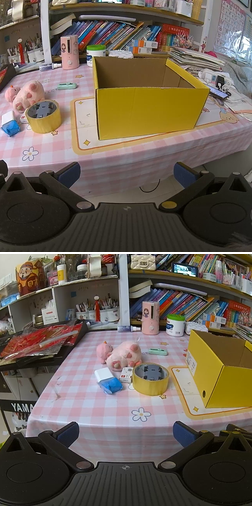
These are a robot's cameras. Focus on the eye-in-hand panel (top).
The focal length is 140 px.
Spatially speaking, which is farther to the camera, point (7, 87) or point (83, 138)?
point (7, 87)

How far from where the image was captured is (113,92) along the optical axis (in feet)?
0.771

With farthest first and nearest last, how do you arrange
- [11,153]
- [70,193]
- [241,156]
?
1. [241,156]
2. [11,153]
3. [70,193]

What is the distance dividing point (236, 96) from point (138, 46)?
0.591 m

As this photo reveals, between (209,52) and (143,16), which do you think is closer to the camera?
(143,16)

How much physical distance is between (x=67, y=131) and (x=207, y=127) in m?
0.369

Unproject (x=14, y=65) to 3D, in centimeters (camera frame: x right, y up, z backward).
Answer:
(-68.6, 37.7, -63.9)

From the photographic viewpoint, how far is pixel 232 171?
0.763m

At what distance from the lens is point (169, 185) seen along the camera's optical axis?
101.3 cm

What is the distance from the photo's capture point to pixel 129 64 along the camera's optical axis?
0.419 m

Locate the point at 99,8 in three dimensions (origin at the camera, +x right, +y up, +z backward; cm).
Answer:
(-14.4, 62.2, -57.3)

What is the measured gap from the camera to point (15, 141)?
27.5 cm

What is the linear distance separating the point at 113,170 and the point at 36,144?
183mm

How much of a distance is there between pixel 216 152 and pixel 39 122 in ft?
1.805

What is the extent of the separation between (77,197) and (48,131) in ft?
0.953

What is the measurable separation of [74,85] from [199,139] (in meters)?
0.425

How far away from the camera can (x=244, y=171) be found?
25.91 inches

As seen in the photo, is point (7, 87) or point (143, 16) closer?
point (7, 87)

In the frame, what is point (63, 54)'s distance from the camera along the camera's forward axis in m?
0.567

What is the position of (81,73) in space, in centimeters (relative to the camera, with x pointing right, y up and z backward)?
(-19.2, 22.9, -58.3)

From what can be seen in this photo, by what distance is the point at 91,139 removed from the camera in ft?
1.000

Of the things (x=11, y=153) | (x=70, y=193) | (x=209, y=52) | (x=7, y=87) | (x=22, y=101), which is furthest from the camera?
(x=209, y=52)

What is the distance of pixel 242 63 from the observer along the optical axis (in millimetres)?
1245
